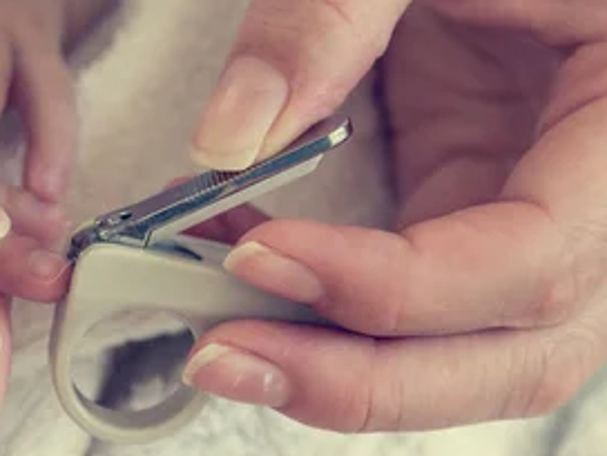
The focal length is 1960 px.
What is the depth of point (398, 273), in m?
0.214
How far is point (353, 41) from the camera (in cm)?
21.7
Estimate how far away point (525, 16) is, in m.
0.241
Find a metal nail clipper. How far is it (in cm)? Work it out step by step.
Location: (170, 278)
Endpoints: (63, 407), (333, 117)
Span in the image = √((333 - 63)² + (407 - 117)²) = 396 px
True span ≈ 4.4 cm
Distance = focal length · true span / span in the image = 1960 · 4.4 / 396 = 21.8 cm
